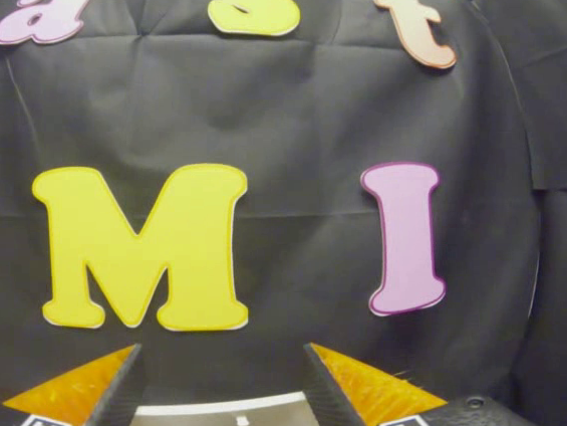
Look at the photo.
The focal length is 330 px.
**Question:** State how much farther from the camera the surface at x=369, y=363 is than the surface at x=123, y=362. (Unit: inches)
**Answer:** 16.5 inches

**Question:** State how much farther from the camera the surface at x=472, y=96 is than the surface at x=135, y=310. (Unit: inches)
**Answer:** 6.3 inches

**Question:** Where along the depth axis is the surface at x=25, y=331, counting from the camera (inches)?
**Answer:** 14.9 inches

